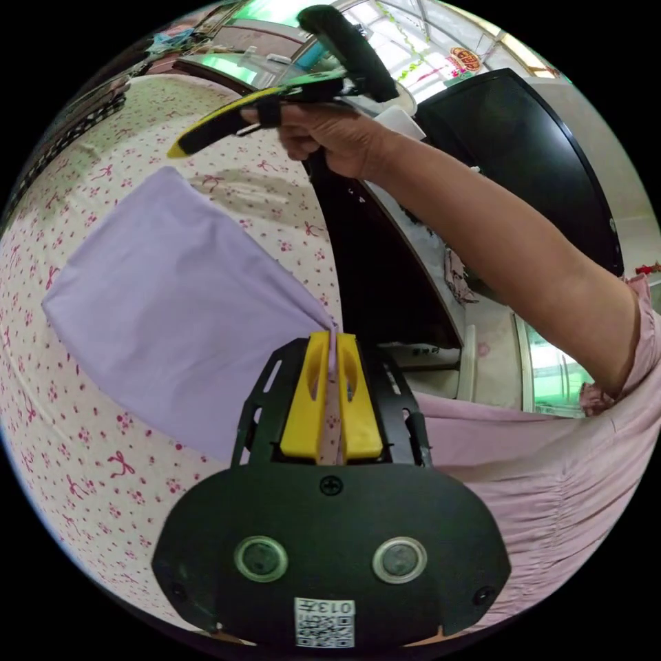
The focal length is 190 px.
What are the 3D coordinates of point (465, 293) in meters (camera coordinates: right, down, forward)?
(0.478, -0.153, 0.598)

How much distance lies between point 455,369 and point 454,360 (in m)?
0.040

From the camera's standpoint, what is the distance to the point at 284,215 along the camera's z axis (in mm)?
246

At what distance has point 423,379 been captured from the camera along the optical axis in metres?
0.731

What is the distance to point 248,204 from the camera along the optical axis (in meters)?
0.213

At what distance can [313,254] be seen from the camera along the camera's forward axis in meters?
0.269

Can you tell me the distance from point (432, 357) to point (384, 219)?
1.928ft

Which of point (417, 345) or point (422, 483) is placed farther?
point (417, 345)

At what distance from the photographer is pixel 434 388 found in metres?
0.676

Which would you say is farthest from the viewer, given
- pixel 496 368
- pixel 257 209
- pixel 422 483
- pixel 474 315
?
pixel 474 315

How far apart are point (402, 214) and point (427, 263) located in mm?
151

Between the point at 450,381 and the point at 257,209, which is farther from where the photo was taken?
the point at 450,381

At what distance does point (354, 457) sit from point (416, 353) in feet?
2.770

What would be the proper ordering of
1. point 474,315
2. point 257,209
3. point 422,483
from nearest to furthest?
point 422,483
point 257,209
point 474,315

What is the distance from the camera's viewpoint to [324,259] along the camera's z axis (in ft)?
0.923

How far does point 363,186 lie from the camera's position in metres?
0.354

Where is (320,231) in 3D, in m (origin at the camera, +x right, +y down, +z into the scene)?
(-0.020, -0.167, 0.284)

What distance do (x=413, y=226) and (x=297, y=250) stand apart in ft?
1.270

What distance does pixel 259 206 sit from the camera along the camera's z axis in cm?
22.3

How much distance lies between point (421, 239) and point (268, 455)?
1.947 feet

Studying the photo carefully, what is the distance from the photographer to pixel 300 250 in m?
0.256

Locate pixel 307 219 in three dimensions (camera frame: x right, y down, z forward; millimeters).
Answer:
(-40, -182, 270)

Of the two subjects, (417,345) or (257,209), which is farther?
(417,345)
